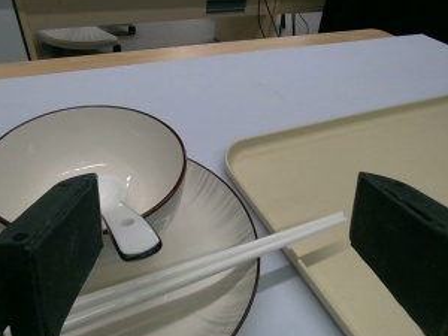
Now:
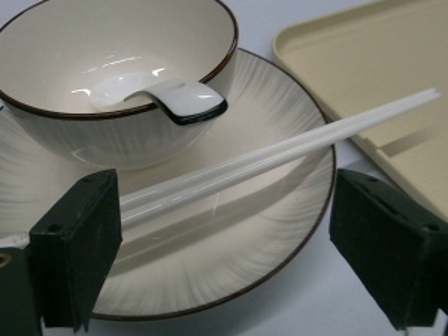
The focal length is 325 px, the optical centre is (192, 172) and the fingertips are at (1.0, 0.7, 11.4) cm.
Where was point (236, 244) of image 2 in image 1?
out of view
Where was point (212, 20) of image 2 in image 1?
[169, 147]
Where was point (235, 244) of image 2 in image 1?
out of view
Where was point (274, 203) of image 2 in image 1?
[209, 304]
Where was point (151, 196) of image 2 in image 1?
[107, 296]
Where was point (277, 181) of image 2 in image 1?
[213, 283]
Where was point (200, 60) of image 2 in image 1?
[159, 179]
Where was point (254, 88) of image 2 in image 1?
[204, 197]
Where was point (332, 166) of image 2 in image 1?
[255, 277]
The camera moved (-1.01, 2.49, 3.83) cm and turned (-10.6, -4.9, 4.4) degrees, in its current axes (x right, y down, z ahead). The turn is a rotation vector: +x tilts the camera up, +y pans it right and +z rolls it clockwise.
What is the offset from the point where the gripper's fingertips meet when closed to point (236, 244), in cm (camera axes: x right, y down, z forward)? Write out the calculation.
In image 1: out of view, so can't triangulate
Depth ≈ 15.3 cm
Right of the camera = (x - centre x) · depth / focal length = (236 - 192) · 15.3 / 325 = 2.1 cm
Down from the camera = (y - centre y) · depth / focal length = (244 - 172) · 15.3 / 325 = 3.4 cm
From the fingertips = (right, down, depth) - fingertips = (2.1, 3.4, 15.3) - (1.0, 0.7, 11.4) = (1.1, 2.7, 3.9) cm
Between the fingers? no
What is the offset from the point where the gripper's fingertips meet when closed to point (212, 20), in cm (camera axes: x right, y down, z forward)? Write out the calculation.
In image 1: (169, 147)
Lens distortion: small
Without the rotation = (169, 147) rotated by (10.6, 4.9, -4.4) degrees = (192, 86)
Parallax in y = 86 - 20 = 66 px
Pixels from centre = 86 - 172 = -86 px
Depth = (focal length · move down - pixels from centre · move ahead) / parallax = (325 · 2.49 - (-86) · 3.83) / 66 = (809.25 - (-329.38)) / 66 = 1138.63 / 66 = 17.3 cm
Right of the camera = (x - centre x) · depth / focal length = (212 - 192) · 17.3 / 325 = 1.1 cm
Down from the camera = (y - centre y) · depth / focal length = (20 - 172) · 17.3 / 325 = -8.1 cm
From the fingertips = (right, down, depth) - fingertips = (1.1, -8.1, 17.3) - (1.0, 0.7, 11.4) = (0.1, -8.8, 5.9) cm
Between the fingers? no
